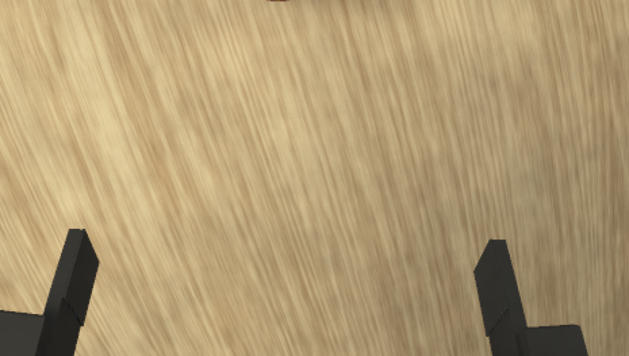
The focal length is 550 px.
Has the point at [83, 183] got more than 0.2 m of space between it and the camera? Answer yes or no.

Yes

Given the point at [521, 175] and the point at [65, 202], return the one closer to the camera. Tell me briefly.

The point at [65, 202], it seems.

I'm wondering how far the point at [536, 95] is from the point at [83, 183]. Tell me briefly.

Approximately 0.363 m.

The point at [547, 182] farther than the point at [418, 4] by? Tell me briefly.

Around 0.063 m, I think.

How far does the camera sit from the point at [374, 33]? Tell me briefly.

Maybe 0.383 m.

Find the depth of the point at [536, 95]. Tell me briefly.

I'd estimate 0.420 m.

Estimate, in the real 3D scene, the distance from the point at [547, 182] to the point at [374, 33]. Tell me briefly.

Around 0.202 m, point to point.

